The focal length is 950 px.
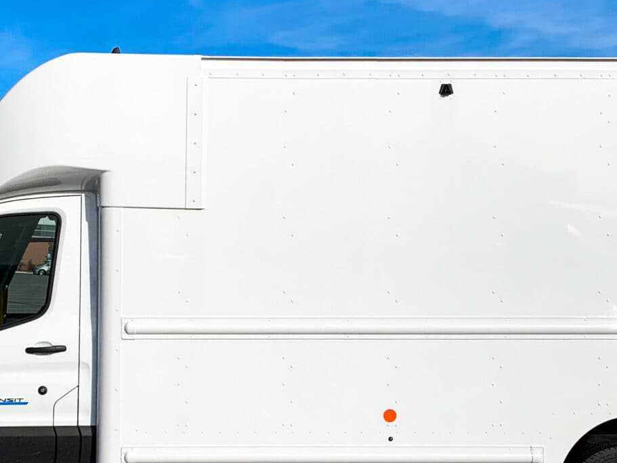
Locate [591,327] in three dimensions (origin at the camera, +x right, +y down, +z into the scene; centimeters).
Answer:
(170, 58, 563)

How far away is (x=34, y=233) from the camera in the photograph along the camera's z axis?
5965 mm

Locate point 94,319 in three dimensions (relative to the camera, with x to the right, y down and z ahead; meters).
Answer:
(-1.31, 0.55, 5.85)

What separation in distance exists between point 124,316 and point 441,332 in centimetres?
189

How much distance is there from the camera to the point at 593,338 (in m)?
5.64

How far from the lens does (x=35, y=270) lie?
593 cm

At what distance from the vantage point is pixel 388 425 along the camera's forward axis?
5663 millimetres

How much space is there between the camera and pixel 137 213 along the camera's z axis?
18.8 ft

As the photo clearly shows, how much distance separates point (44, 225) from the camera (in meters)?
5.98

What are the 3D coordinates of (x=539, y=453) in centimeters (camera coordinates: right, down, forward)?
(141, 135, 565)

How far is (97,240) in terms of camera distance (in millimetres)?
5894

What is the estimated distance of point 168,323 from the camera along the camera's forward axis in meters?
5.67

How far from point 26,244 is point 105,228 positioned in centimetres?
58

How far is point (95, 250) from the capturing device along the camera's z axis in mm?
5916
